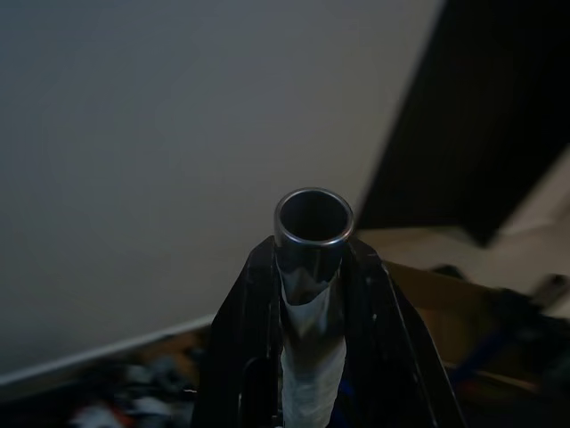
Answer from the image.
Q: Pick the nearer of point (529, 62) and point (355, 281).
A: Point (355, 281)
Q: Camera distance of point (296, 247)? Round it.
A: 0.07 m
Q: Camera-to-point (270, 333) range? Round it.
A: 0.07 m
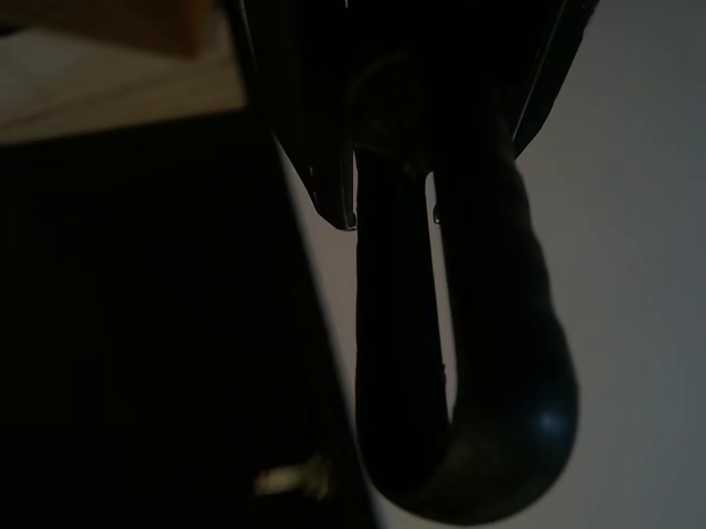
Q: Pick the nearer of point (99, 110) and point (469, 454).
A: Point (469, 454)
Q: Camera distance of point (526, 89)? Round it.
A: 0.06 m
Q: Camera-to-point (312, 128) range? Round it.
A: 0.07 m
